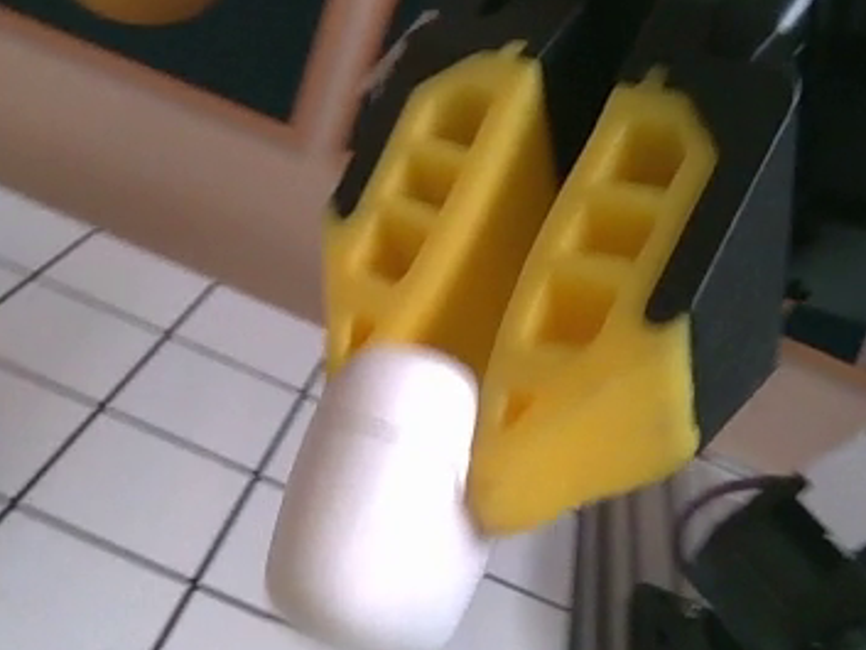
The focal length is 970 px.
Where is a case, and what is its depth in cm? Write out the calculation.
Position in the image: (376, 501)
Edges: (291, 475), (471, 524)
Span in the image = sqrt((471 - 291)^2 + (524 - 475)^2) = 187 px
Real span: about 2.6 cm
Distance from the camera = focal length * real span / span in the image = 970 * 2.6 / 187 = 13.5 cm
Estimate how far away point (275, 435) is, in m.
0.605
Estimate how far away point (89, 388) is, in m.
0.579
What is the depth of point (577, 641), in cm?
54.7
